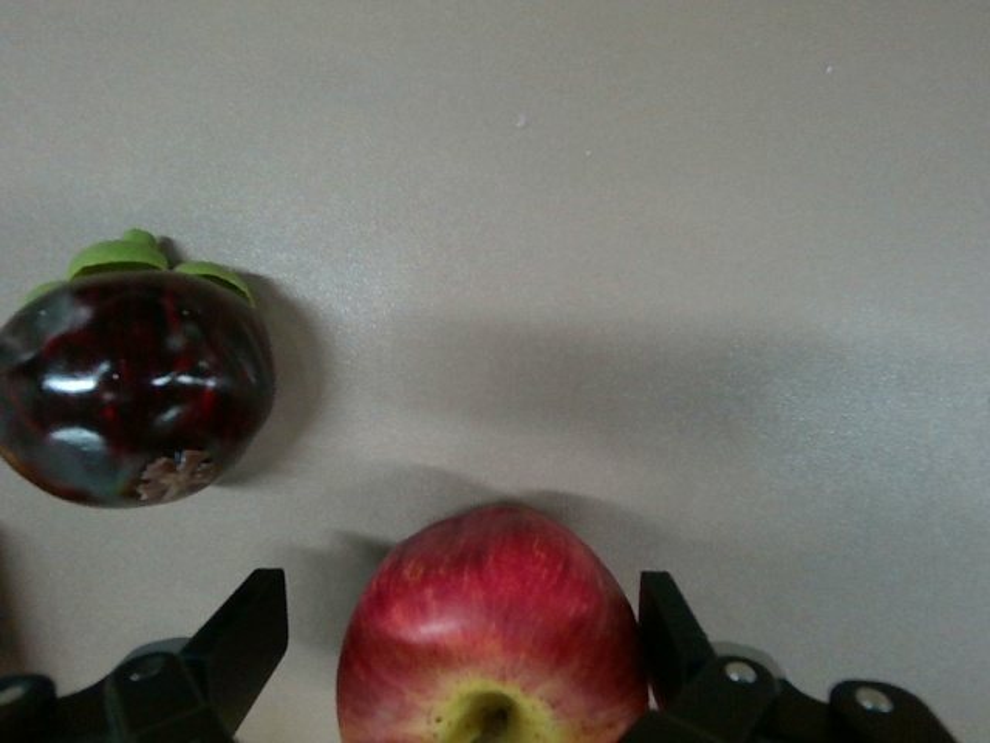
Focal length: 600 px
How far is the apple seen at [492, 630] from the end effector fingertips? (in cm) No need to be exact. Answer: About 5 centimeters from the apple seen at [492, 630].
